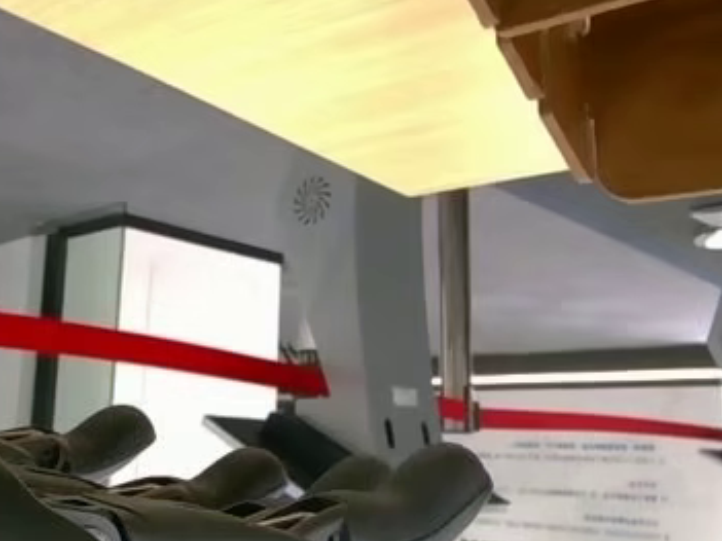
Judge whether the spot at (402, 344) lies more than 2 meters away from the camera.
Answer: No
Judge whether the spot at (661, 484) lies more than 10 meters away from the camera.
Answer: No
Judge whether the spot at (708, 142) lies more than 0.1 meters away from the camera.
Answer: Yes
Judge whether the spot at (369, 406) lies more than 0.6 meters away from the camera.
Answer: Yes
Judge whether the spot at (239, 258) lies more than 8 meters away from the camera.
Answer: No
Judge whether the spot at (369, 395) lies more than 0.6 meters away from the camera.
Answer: Yes
